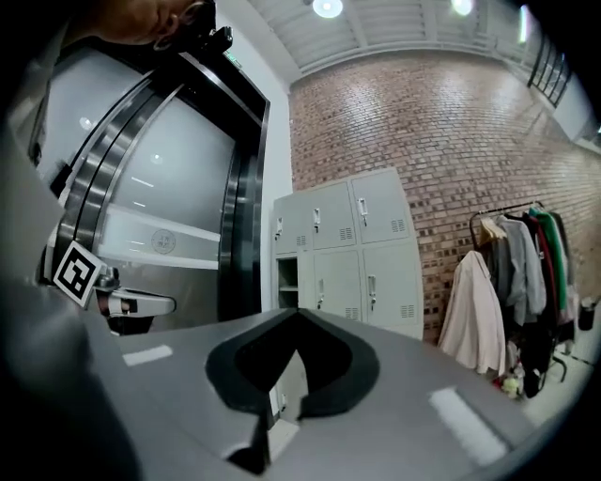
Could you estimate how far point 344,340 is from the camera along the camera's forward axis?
60 mm

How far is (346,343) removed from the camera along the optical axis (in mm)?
58

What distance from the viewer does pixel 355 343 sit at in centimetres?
5.8

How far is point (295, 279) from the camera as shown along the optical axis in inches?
36.28
